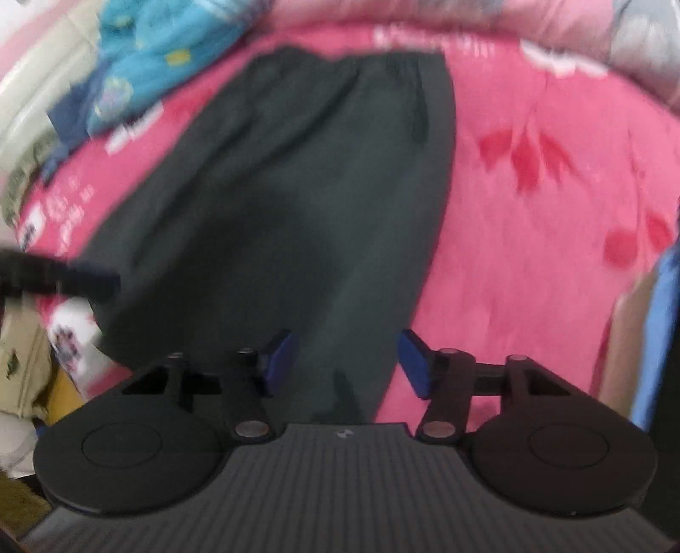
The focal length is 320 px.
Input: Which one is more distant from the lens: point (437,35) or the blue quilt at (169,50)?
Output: the blue quilt at (169,50)
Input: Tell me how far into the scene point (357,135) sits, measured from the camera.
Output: 32.4 cm
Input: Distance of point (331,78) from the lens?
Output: 37.2 cm
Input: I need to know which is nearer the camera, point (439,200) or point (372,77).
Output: point (439,200)
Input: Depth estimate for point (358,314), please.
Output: 25.5 cm
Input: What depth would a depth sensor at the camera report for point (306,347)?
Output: 25.4 cm
